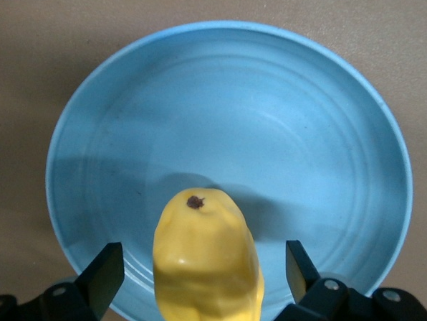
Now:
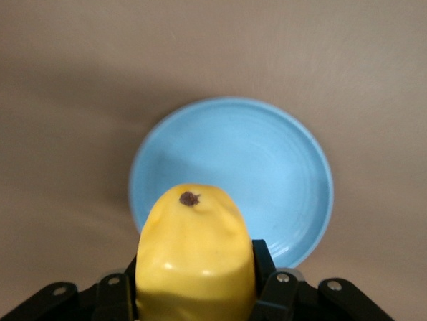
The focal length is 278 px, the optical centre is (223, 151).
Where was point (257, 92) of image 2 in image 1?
[272, 22]
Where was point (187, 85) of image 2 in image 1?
[143, 10]
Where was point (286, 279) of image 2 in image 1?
on the gripper
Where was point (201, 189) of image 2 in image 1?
moved
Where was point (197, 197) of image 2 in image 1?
moved
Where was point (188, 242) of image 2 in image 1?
moved
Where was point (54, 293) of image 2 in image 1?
on the gripper
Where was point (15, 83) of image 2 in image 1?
out of view
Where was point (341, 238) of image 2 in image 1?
[407, 276]
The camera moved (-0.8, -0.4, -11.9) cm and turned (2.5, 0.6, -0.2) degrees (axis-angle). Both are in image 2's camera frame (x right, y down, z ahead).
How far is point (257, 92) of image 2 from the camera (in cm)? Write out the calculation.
In image 1: (272, 22)
Lens distortion: small
Corrected for the turn = (272, 22) rotated by (-2.5, -0.6, 0.2) degrees = (269, 37)
Shift in y = 37 − 92 = -55 px
Pixels from centre = 37 − 151 = -114 px
Depth = (focal length × move down − pixels from centre × move ahead) / shift = (278 × (-0.4) − (-114) × (-11.9)) / (-55) = (-111.2 − 1356.6) / (-55) = -1467.8 / (-55) = 26.7 cm
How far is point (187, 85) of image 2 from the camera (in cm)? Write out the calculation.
In image 1: (143, 10)
Lens distortion: small
Corrected for the turn = (143, 10) rotated by (-2.5, -0.6, 0.2) degrees = (142, 24)
Shift in y = 24 − 85 = -61 px
Pixels from centre = 24 − 151 = -127 px
Depth = (focal length × move down − pixels from centre × move ahead) / shift = (278 × (-0.4) − (-127) × (-11.9)) / (-61) = (-111.2 − 1511.3) / (-61) = -1622.5 / (-61) = 26.6 cm
